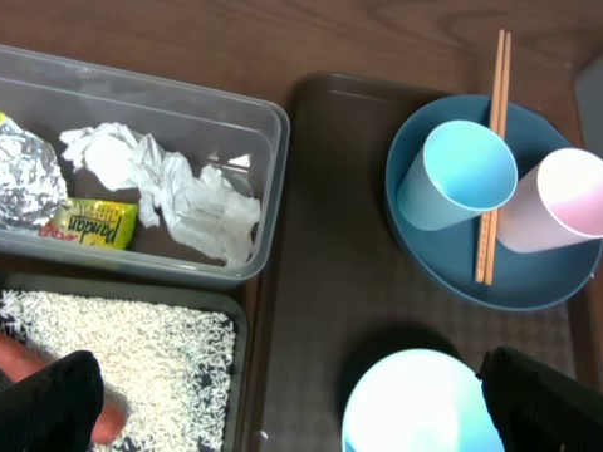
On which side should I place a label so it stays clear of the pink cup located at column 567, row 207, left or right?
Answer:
left
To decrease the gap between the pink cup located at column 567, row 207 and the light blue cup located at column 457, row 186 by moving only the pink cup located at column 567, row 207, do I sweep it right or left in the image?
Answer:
left
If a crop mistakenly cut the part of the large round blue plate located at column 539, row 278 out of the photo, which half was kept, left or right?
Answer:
left
